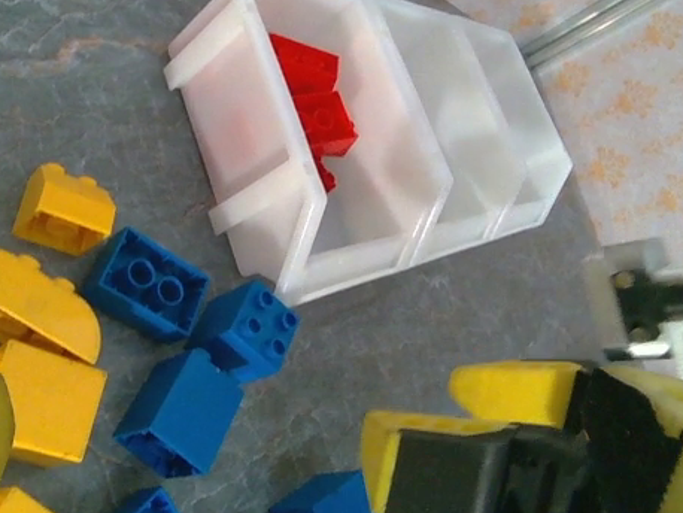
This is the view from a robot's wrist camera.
| gap fingertips the yellow brick @ [52, 389] | 14.5 centimeters |
